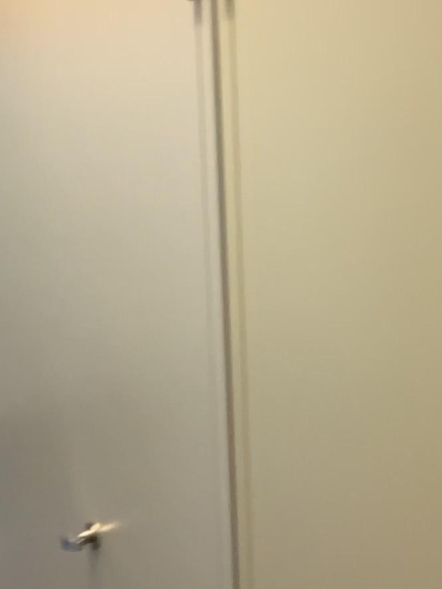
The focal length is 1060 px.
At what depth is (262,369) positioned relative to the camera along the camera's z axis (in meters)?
1.09

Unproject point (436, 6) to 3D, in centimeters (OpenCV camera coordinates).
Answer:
(16, -22, 79)

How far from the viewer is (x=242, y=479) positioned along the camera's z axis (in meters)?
1.16

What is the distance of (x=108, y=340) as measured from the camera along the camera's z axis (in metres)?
1.45

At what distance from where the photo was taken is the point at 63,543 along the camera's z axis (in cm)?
173

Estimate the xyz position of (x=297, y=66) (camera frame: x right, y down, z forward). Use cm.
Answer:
(7, -21, 96)

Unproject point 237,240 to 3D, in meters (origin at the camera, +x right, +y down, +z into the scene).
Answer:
(0.02, -0.06, 1.10)

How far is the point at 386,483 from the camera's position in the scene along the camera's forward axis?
3.05ft

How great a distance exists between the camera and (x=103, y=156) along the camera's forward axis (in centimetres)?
139

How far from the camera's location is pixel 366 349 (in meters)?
0.93

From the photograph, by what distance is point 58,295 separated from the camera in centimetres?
162

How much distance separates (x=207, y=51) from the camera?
1100 mm
